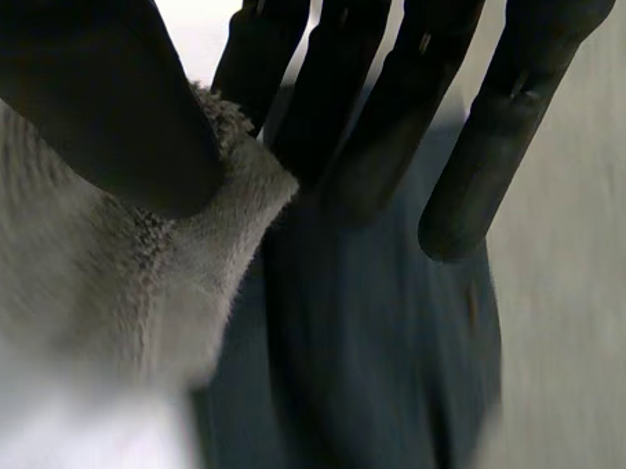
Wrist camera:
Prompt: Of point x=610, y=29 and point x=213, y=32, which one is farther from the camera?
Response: point x=610, y=29

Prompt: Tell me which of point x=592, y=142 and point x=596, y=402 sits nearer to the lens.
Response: point x=592, y=142

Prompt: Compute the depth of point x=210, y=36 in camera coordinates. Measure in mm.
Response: 406

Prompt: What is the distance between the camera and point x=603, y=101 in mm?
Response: 571

